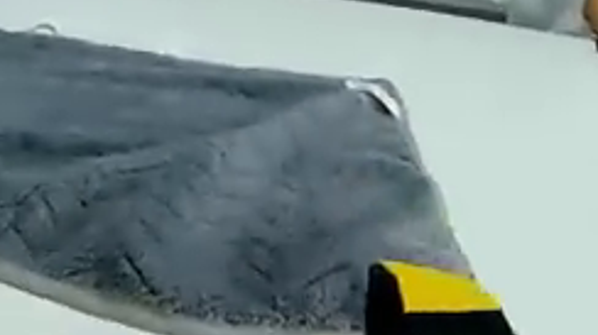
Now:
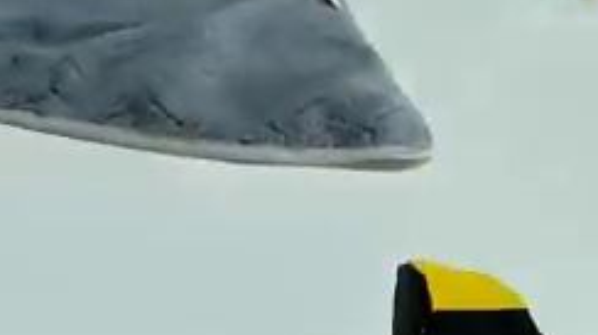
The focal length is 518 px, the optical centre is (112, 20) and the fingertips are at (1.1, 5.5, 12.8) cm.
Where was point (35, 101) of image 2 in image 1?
out of view
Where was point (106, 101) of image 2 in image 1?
[72, 251]
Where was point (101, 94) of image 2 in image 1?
[70, 240]
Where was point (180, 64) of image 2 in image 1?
[174, 207]
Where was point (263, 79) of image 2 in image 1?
[279, 231]
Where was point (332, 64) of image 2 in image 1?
[370, 209]
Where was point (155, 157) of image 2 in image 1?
[120, 328]
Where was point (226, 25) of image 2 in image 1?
[248, 151]
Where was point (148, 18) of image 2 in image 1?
[155, 138]
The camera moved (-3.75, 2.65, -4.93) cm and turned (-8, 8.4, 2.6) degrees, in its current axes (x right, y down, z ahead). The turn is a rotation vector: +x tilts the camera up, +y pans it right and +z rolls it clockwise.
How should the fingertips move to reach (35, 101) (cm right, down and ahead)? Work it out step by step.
Same point in image 1: out of view, so can't triangulate
Depth by eye ≈ 24.5 cm
Right of the camera = (x - centre x) · depth / focal length = (35 - 112) · 24.5 / 518 = -3.6 cm
Down from the camera = (y - centre y) · depth / focal length = (101 - 20) · 24.5 / 518 = 3.8 cm
Offset = (right, down, depth) - fingertips = (-3.6, 3.8, 24.5) - (1.1, 5.5, 12.8) = (-4.7, -1.7, 11.7) cm
Between the fingers? no
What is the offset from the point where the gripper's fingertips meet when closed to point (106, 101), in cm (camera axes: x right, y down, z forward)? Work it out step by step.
Same point in image 1: (72, 251)
Lens distortion: significant, but it mostly cancels in the depth
Without the rotation = (72, 251) rotated by (8, -8.4, -2.6) degrees = (7, 176)
Shift in x = 7 - 106 = -99 px
Pixels from centre = 7 - 112 = -105 px
Depth = (focal length · move right - pixels from centre · move ahead) / shift = (518 · (-3.75) - (-105) · (-4.93)) / (-99) = (-1942.5 - 517.65) / (-99) = -2460.15 / (-99) = 24.9 cm
Right of the camera = (x - centre x) · depth / focal length = (106 - 112) · 24.9 / 518 = -0.3 cm
Down from the camera = (y - centre y) · depth / focal length = (101 - 20) · 24.9 / 518 = 3.9 cm
Offset = (right, down, depth) - fingertips = (-0.3, 3.9, 24.9) - (1.1, 5.5, 12.8) = (-1.4, -1.6, 12.1) cm
Between the fingers? no
